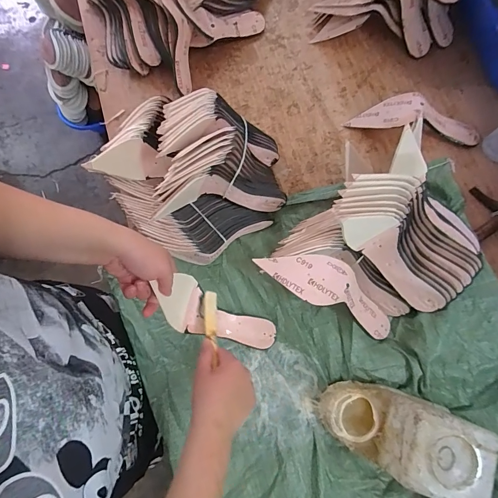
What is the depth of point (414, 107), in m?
0.632
